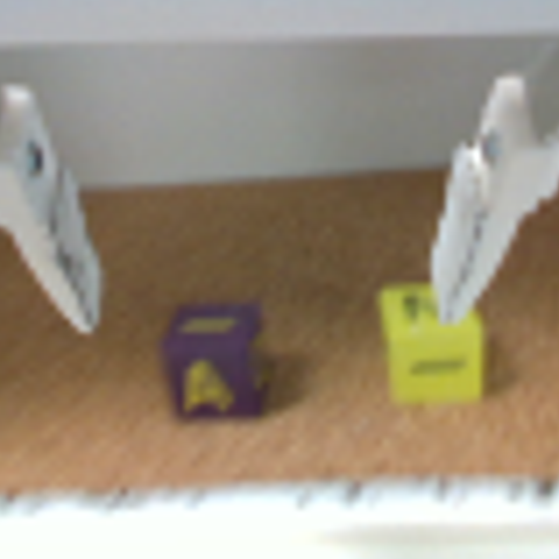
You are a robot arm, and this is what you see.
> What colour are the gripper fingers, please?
White or light grey
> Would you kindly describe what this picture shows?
Two white gripper fingers are held over a brown surface with a purple block and a yellow block on it, in front of a pale grey wall.
> So how far away from us is the cork floor at (307, 244) in this picture?
405mm
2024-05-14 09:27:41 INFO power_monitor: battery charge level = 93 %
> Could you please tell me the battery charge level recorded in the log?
The recorded battery charge level is 93 %.
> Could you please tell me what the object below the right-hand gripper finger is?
It is a small yellow cube with dark markings on it.
